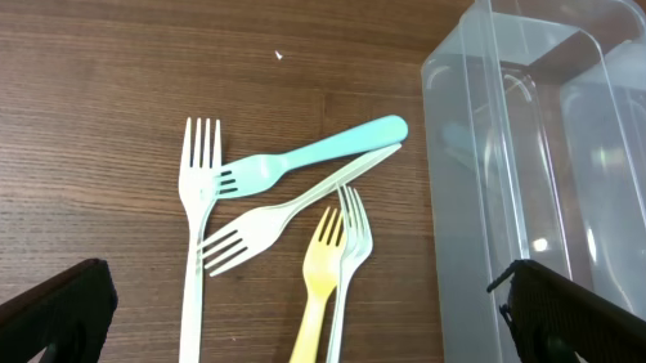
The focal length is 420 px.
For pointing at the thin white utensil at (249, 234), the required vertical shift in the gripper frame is down.
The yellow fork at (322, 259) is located 7.3 inches from the end effector's fingertips.
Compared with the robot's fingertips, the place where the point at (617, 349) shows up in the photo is lower.
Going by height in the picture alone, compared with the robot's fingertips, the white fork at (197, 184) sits higher.
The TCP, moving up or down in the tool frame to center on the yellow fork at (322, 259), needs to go 4.9 inches down.
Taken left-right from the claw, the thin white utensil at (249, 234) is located 1.6 inches to the left.
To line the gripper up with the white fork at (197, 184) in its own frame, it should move 2.9 inches to the left and 3.1 inches down.
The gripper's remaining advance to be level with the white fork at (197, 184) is 6.2 inches.
